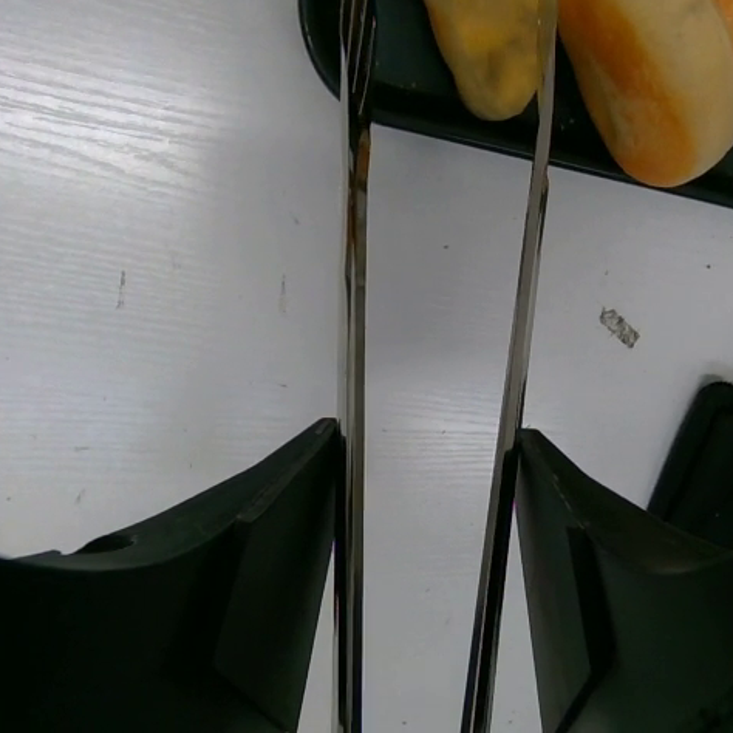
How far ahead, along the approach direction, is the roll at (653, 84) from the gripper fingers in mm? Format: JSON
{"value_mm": 122}
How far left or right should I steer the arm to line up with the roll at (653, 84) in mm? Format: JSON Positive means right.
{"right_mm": 74}
